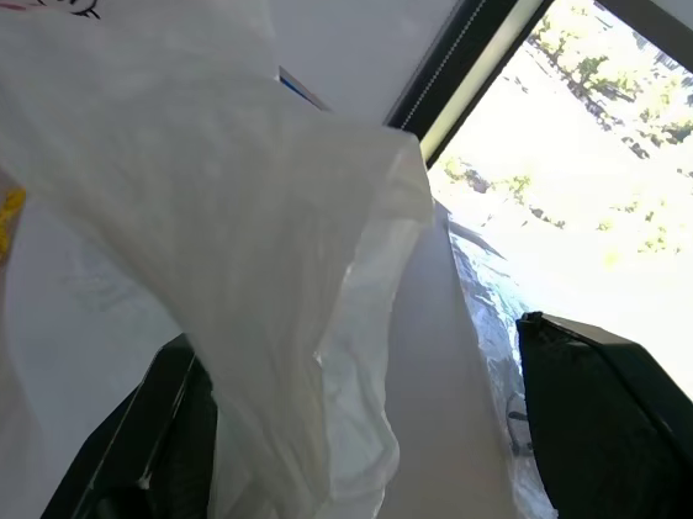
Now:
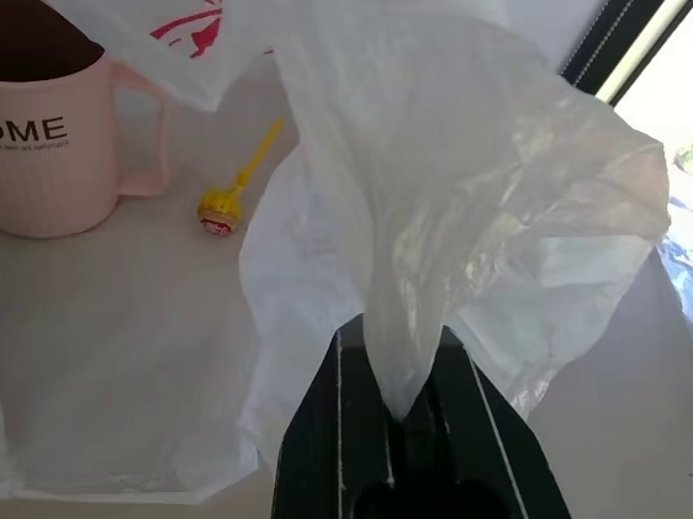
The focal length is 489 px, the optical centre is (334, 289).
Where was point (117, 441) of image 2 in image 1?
out of view
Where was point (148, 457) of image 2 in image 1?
out of view
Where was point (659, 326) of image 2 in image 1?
[459, 361]
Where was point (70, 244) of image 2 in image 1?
out of view
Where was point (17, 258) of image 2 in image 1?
out of view
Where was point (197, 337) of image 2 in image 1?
out of view
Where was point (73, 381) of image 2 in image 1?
out of view
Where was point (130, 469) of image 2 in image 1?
out of view
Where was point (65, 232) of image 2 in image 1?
out of view
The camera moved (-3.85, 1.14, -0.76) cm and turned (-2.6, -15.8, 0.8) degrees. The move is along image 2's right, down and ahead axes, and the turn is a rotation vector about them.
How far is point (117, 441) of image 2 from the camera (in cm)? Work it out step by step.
Match in image 1: out of view, so can't triangulate
Depth by eye ≈ 20.9 cm
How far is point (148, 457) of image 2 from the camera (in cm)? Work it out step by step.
Match in image 1: out of view, so can't triangulate
Depth by eye ≈ 20.9 cm
